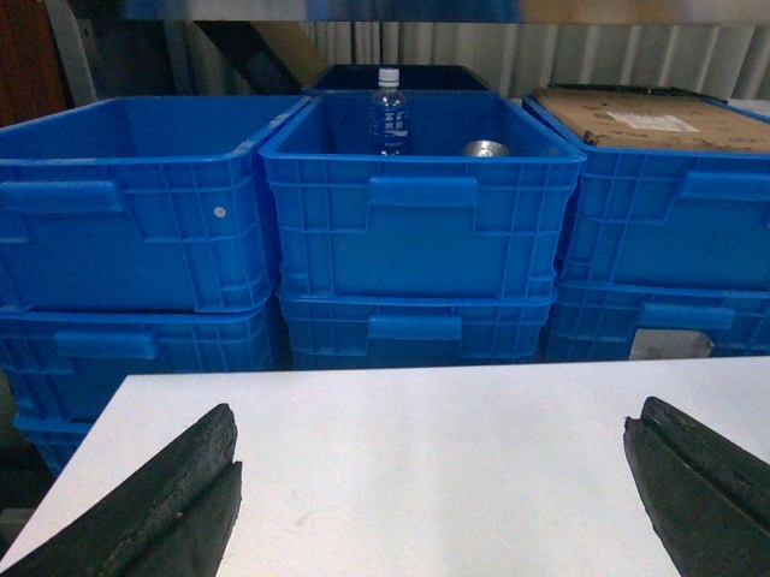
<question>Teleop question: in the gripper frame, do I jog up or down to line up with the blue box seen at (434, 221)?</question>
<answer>down</answer>
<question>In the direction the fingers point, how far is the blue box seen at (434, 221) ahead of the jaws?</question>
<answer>38.5 cm</answer>
